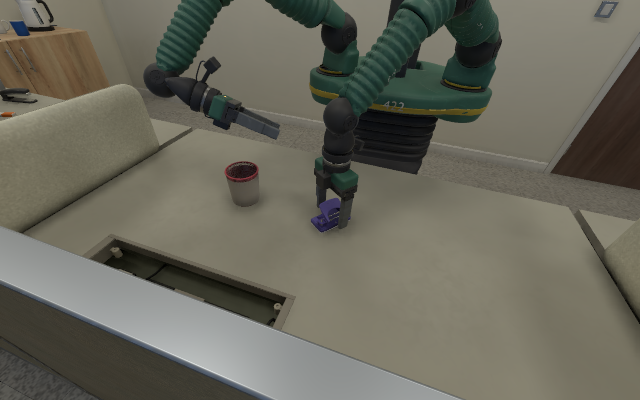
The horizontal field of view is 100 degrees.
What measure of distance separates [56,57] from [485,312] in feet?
10.918

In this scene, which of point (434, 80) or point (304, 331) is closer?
point (304, 331)

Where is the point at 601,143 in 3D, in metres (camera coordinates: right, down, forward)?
(2.271, -0.456, 2.160)

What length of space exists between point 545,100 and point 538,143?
0.369 meters

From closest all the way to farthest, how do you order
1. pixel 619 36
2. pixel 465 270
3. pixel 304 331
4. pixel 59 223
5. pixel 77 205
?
pixel 304 331, pixel 465 270, pixel 59 223, pixel 77 205, pixel 619 36

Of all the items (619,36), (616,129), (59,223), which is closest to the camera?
(59,223)

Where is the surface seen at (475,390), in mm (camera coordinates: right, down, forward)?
(252, 309, 434)

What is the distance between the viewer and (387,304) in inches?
21.37

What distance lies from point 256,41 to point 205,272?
259.3 centimetres

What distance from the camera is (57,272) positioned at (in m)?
0.225

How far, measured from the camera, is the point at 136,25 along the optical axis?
9.330ft

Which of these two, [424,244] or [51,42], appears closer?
[424,244]

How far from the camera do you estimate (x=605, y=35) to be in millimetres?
1795

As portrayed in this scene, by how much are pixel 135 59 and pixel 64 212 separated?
327.3cm

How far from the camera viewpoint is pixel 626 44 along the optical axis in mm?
1789

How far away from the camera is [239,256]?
2.023 feet

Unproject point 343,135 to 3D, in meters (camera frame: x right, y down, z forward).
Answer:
(0.047, -0.128, 0.531)

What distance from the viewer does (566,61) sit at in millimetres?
1934

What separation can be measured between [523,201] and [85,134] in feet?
4.184

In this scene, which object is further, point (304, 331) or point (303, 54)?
point (303, 54)

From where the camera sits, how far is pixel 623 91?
1933 mm

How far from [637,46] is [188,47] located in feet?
9.026

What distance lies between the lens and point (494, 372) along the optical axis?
456 millimetres
